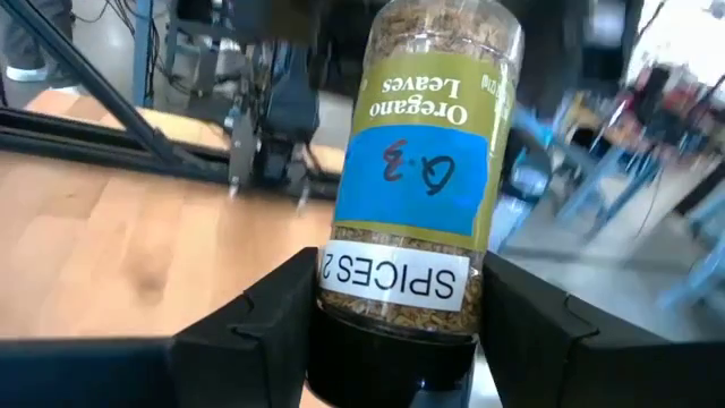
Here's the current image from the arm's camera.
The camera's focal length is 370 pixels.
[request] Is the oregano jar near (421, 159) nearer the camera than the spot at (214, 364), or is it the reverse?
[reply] The spot at (214, 364)
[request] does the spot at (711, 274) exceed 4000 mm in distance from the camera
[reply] No
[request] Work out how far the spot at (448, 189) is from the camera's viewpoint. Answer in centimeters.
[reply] Around 8.4 cm
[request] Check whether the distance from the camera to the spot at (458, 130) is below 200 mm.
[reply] Yes
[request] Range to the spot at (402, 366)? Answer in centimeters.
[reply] Around 7.7 cm
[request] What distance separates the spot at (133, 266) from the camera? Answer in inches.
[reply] Around 15.3 in
